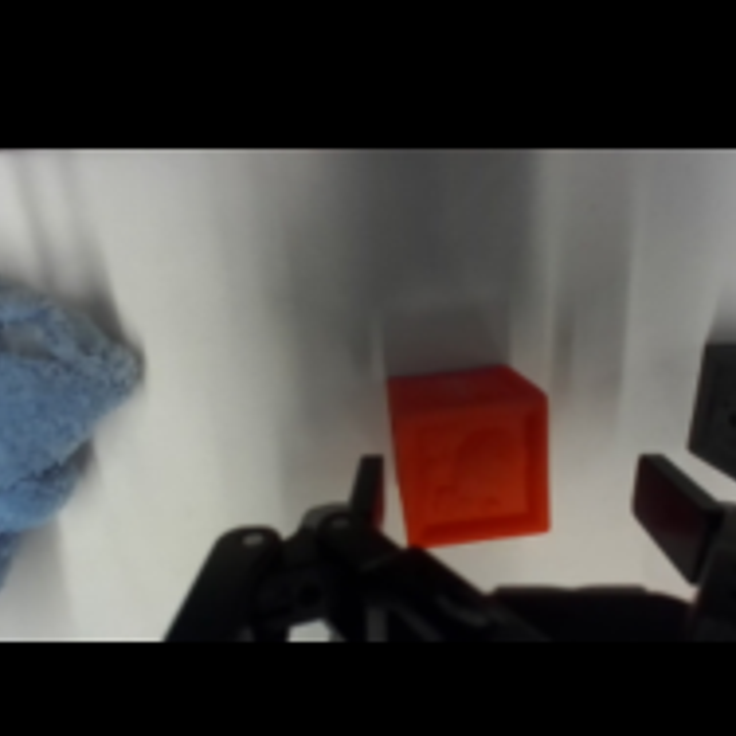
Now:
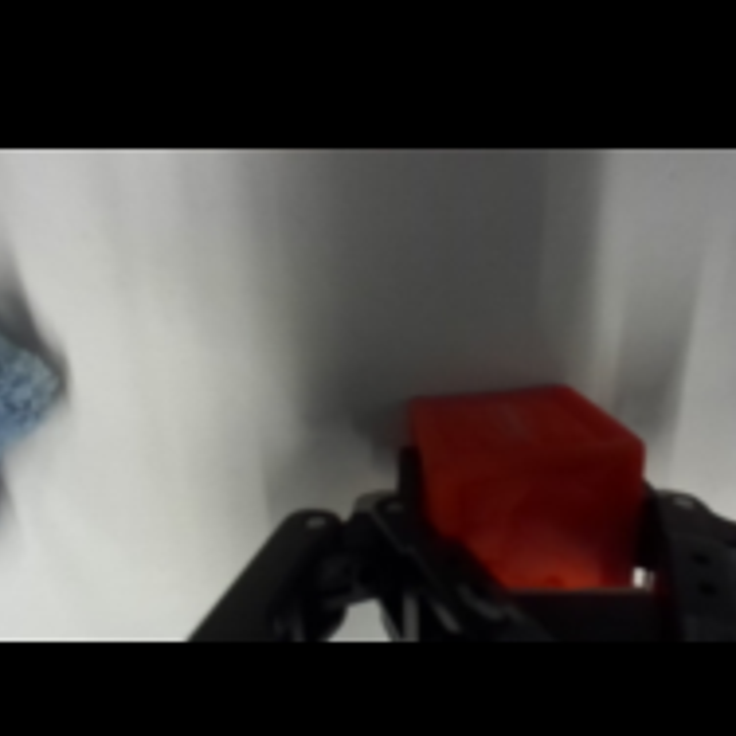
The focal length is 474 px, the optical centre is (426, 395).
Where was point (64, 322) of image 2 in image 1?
[144, 323]
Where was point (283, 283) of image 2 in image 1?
[306, 291]
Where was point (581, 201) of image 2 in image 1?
[526, 227]
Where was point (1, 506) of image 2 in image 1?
[91, 470]
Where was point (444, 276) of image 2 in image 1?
[426, 283]
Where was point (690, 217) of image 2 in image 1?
[609, 236]
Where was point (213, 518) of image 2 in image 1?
[252, 474]
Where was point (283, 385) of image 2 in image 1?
[306, 368]
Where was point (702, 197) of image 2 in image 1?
[617, 222]
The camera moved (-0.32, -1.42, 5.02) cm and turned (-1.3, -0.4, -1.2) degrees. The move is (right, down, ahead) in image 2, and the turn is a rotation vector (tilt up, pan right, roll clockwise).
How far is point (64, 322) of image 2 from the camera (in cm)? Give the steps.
Same point in image 1: (144, 323)
Lens distortion: small
Corrected for the turn = (144, 323) rotated by (1.3, 0.4, 1.2) degrees = (149, 306)
Parallax in x = 149 - 64 = 85 px
Pixels from centre = 149 - 426 = -277 px
Depth = (focal length × move right - pixels from centre × move ahead) / parallax = (474 × (-0.32) - (-277) × 5.02) / 85 = (-151.68 - (-1390.54)) / 85 = 1238.86 / 85 = 14.6 cm
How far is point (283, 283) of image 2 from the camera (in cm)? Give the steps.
Same point in image 1: (306, 291)
Lens distortion: small
Corrected for the turn = (306, 291) rotated by (1.3, 0.4, 1.2) degrees = (311, 277)
Parallax in x = 311 - 283 = 28 px
Pixels from centre = 311 - 426 = -115 px
Depth = (focal length × move right - pixels from centre × move ahead) / parallax = (474 × (-0.32) - (-115) × 5.02) / 28 = (-151.68 - (-577.3)) / 28 = 425.62 / 28 = 15.2 cm
